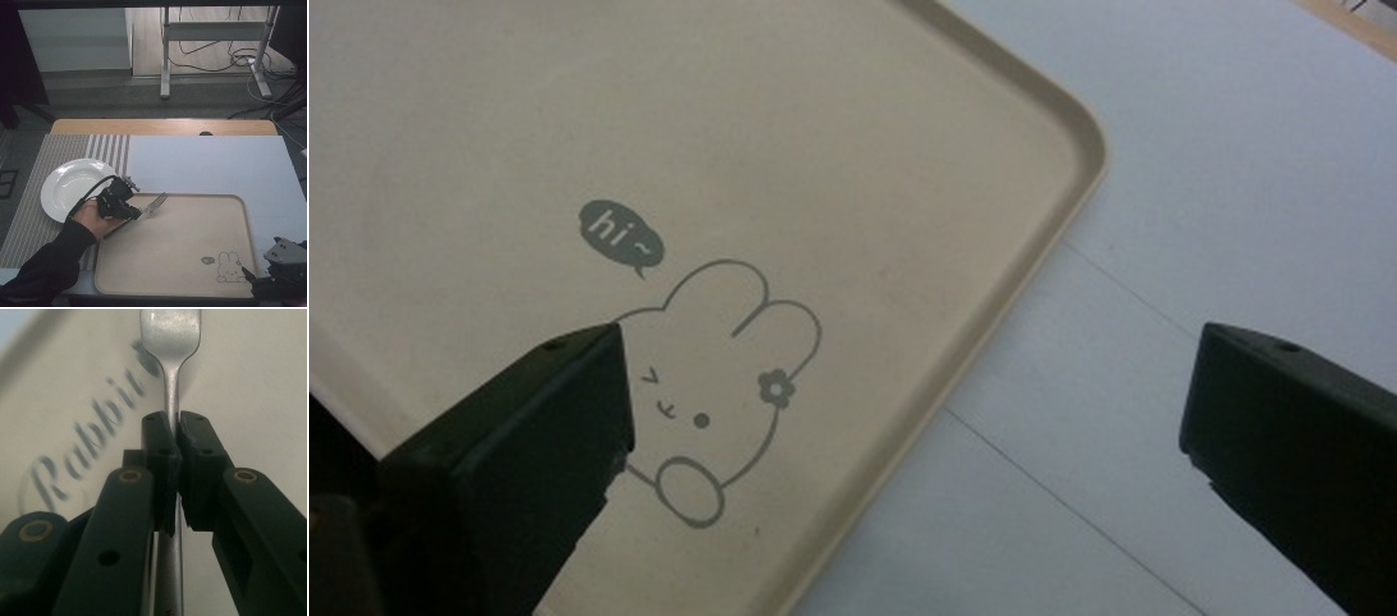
Seen from the camera, the surface at [826, 114] lies at a depth of 8.7 inches.
Along the camera's viewing axis, the rabbit drawing at [707, 372] is 6.7 inches out.
The surface at [429, 344] appears at a camera distance of 6.2 inches.
